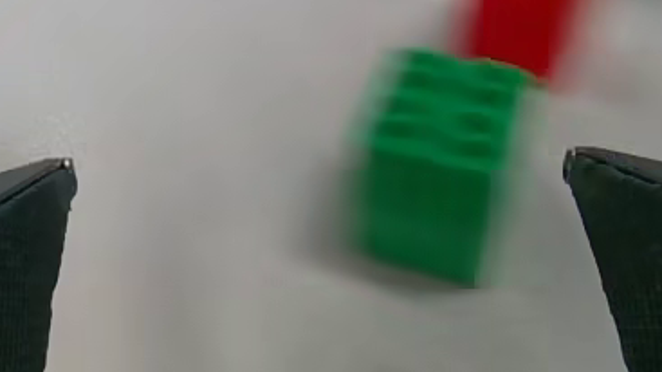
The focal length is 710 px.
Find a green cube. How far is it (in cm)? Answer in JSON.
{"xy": [433, 141], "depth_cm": 14.0}
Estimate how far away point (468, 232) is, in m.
0.15
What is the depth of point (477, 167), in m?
0.14
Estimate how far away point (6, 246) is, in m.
0.08
